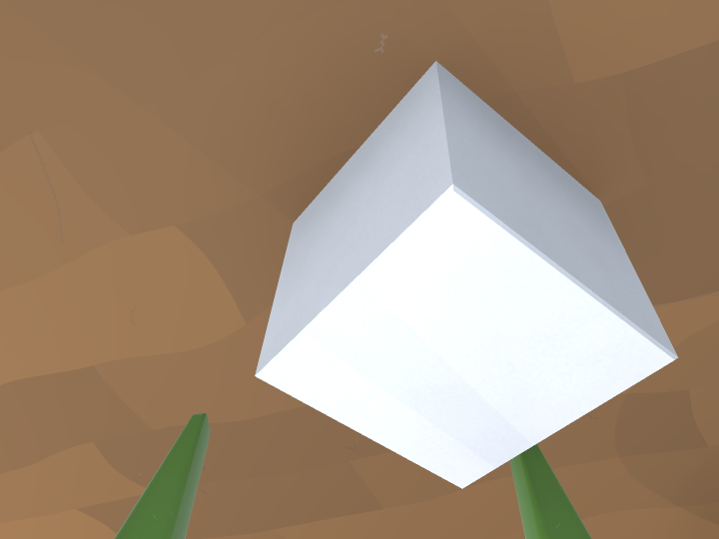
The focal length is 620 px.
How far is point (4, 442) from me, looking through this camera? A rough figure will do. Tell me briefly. I'd say 24 centimeters.
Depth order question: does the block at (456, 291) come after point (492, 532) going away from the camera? no
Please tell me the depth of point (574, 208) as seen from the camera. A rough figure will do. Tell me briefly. The depth is 14 centimeters.
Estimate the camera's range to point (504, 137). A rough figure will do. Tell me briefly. Roughly 14 centimeters.
